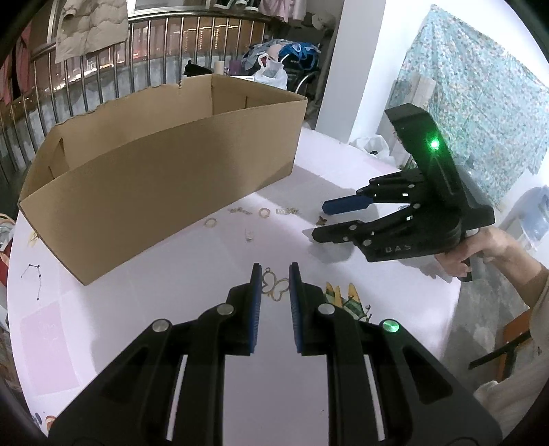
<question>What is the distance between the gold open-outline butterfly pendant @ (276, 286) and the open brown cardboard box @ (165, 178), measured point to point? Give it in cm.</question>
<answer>12.9</answer>
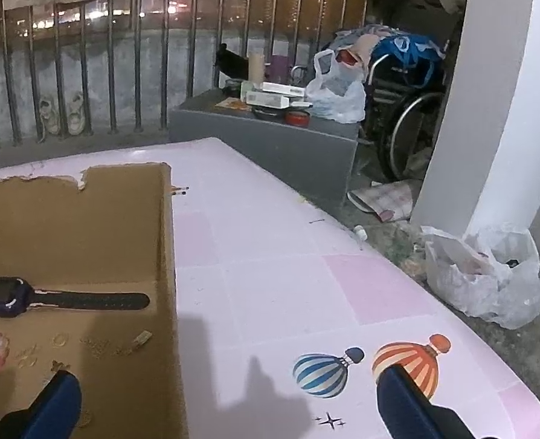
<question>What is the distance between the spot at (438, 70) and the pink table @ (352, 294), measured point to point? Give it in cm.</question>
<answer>138.9</answer>
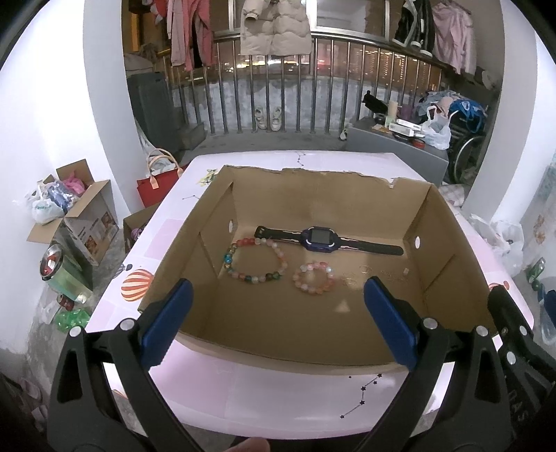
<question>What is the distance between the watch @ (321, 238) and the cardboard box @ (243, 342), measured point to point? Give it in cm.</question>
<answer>17.6</answer>
